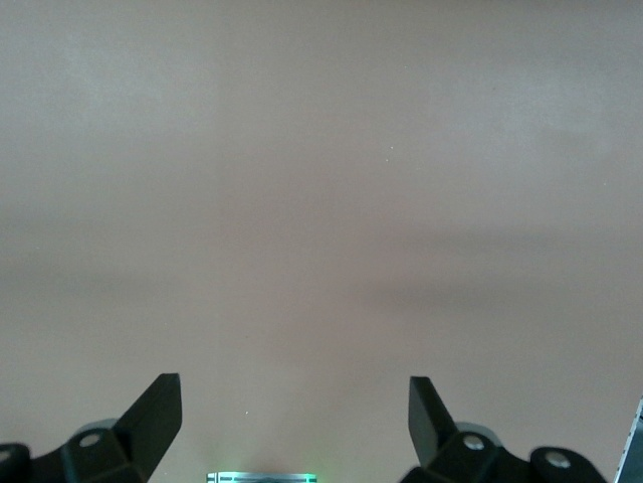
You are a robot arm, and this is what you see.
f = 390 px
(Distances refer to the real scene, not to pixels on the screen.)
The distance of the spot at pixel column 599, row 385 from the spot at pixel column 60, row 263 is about 36 inches.
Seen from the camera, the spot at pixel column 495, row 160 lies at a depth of 23 inches.
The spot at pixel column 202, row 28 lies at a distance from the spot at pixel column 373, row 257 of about 16 inches.
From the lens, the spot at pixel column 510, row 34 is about 21 inches away.
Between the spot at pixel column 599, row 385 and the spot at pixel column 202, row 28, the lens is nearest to the spot at pixel column 202, row 28.
